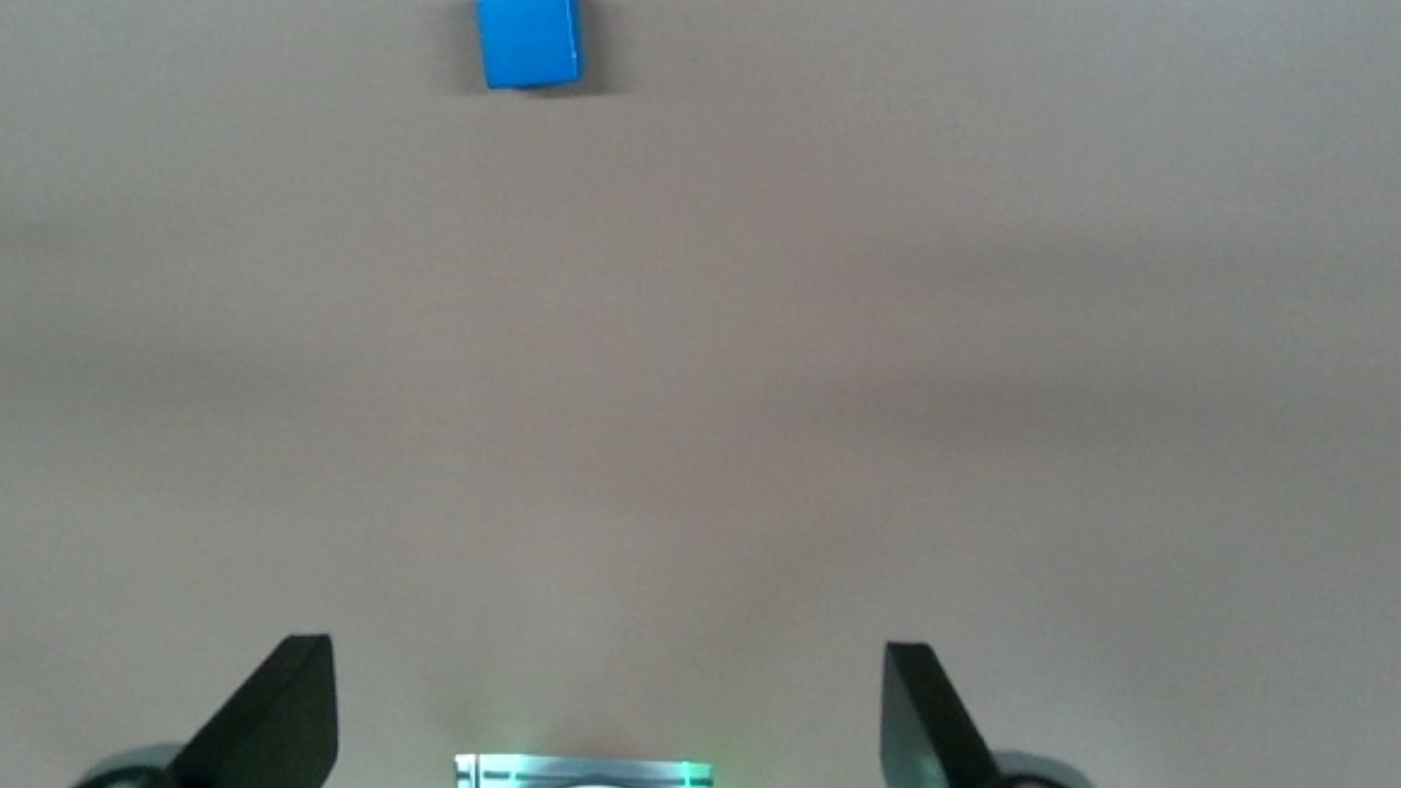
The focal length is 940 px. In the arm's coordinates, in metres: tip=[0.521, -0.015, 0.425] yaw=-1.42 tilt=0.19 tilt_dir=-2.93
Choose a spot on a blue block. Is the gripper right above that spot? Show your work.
Blue block: pixel (526, 25)
Going straight down, the gripper lands at: (646, 213)
Error right in the picture ~ -0.061 m
Error up in the picture ~ 0.111 m
Picture right, in the arm's axes = (cos(yaw), sin(yaw)) = (cos(-1.42), sin(-1.42)) = (0.150, -0.989)
Picture up, in the arm's axes = (-sin(yaw), cos(yaw)) = (0.989, 0.150)
Move = error right * picture right + error up * picture up = -0.061 * (0.150, -0.989) + 0.111 * (0.989, 0.150) = (0.101, 0.077) m
Target = tip + move = (0.521, -0.015) + (0.101, 0.077) = (0.622, 0.062) m
Length of the move = sqrt(0.101**2 + 0.077**2) = 0.127 m
Lined up (within 0.02 m)? 0.127 >= 0.02, so no
